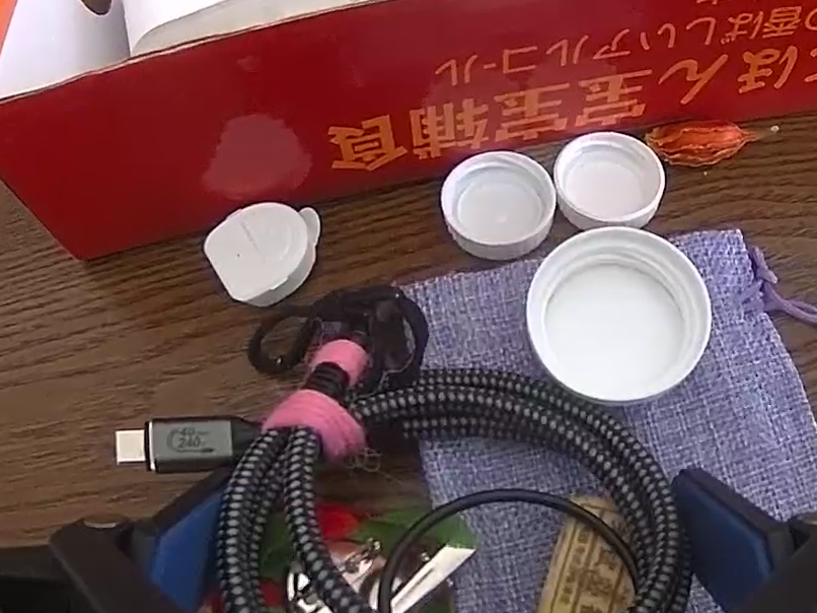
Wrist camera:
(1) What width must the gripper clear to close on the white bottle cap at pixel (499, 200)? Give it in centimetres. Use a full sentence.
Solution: The white bottle cap at pixel (499, 200) is roughly 3.0 cm across.
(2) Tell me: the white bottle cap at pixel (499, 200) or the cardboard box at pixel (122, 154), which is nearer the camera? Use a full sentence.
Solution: Weighing the white bottle cap at pixel (499, 200) against the cardboard box at pixel (122, 154) for camera distance, the nearer is the cardboard box.
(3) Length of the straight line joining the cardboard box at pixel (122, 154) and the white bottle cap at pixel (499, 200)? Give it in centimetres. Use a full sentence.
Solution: The cardboard box at pixel (122, 154) and the white bottle cap at pixel (499, 200) are 9.8 cm apart.
